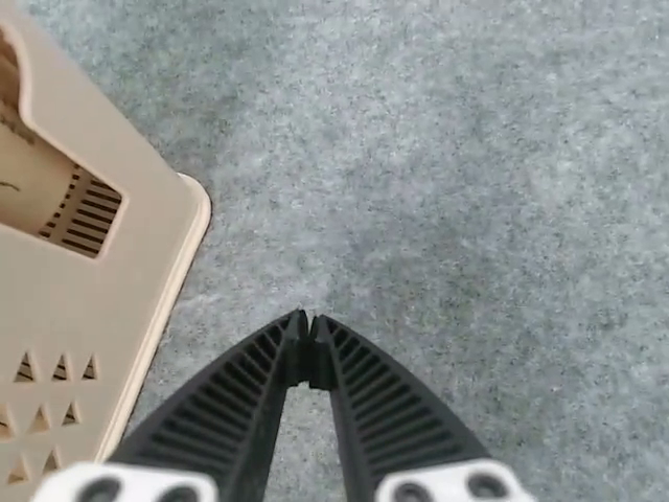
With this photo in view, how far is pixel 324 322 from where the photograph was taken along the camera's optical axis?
0.419 feet

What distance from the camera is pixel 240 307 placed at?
0.643ft

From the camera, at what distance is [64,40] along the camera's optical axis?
24.1 cm

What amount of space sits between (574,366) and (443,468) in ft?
0.41

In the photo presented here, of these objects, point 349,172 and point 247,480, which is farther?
point 349,172

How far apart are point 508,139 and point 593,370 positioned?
0.10 m

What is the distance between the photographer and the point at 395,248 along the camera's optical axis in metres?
0.20

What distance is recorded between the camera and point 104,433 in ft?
0.59

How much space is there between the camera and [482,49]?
217 mm

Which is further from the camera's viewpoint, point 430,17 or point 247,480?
point 430,17

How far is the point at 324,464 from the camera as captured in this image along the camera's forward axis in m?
0.18

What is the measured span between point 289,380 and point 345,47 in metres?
0.17

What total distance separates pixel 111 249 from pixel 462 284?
0.13 meters

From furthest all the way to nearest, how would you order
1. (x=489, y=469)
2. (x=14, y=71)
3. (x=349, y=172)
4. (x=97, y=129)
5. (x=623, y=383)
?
(x=349, y=172) > (x=623, y=383) > (x=97, y=129) > (x=14, y=71) > (x=489, y=469)

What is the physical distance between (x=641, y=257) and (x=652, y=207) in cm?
2.2

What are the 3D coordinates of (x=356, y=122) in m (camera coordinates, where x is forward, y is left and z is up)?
(0.213, -0.005, 0.058)

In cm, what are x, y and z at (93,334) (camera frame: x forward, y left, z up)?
(15.5, 8.2, -2.7)

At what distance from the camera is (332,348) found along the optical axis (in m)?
0.12

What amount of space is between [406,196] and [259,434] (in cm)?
13.2

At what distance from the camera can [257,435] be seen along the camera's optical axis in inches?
3.63

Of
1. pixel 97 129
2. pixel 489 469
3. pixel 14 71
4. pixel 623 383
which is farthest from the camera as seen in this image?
pixel 623 383

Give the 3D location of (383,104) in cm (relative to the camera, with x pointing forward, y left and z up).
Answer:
(21.5, -1.7, 6.7)

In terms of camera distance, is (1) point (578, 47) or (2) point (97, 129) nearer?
(2) point (97, 129)
